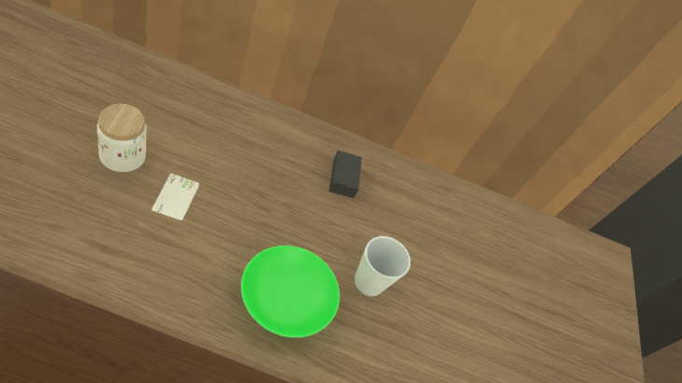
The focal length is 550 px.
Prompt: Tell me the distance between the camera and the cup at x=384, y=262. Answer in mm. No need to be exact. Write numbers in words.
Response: nine hundred fifty-one millimetres

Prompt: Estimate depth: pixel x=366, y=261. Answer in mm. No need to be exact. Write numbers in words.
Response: eight hundred seventy-nine millimetres

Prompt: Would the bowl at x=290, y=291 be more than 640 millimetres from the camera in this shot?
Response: yep

